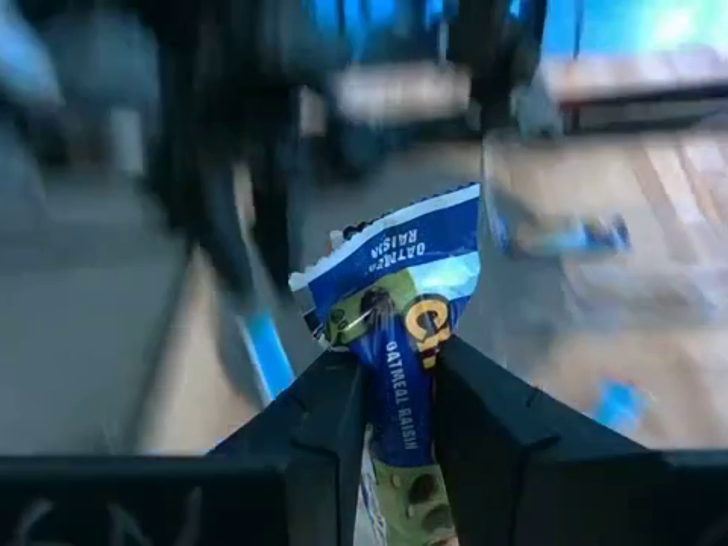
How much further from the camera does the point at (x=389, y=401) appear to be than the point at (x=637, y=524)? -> 0.059 m.
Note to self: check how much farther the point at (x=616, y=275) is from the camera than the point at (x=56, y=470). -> 0.462 m.
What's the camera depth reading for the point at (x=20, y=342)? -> 0.547 m.
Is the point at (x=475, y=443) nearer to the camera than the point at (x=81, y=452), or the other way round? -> The point at (x=475, y=443).
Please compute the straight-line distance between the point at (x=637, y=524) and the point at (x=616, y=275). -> 0.514 m.
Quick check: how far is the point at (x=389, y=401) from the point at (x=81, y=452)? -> 0.471 m.
